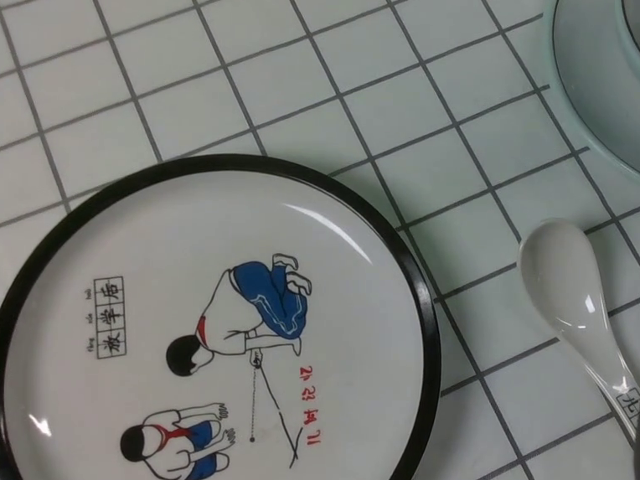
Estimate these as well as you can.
Q: How far away from the viewer does the spot at pixel [501, 142] sit?
A) 23 centimetres B) 37 centimetres
A: B)
Q: How far is the spot at pixel [0, 114] from me, looking through this camera?
A) 21 centimetres B) 40 centimetres
A: B)
Q: closest to cam between the spot at pixel [521, 422] and the spot at pixel [274, 59]?
A) the spot at pixel [521, 422] B) the spot at pixel [274, 59]
A: A)
Q: For the spot at pixel [142, 30] and the spot at pixel [204, 332], which is farther from the camera?
A) the spot at pixel [204, 332] B) the spot at pixel [142, 30]
A: B)
